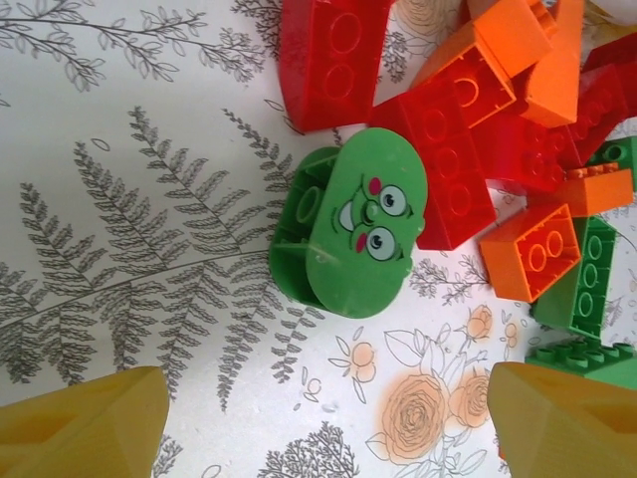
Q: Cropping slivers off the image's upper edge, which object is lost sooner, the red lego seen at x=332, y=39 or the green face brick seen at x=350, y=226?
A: The red lego.
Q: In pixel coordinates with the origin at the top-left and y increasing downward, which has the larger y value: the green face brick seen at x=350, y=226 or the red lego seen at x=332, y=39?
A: The green face brick.
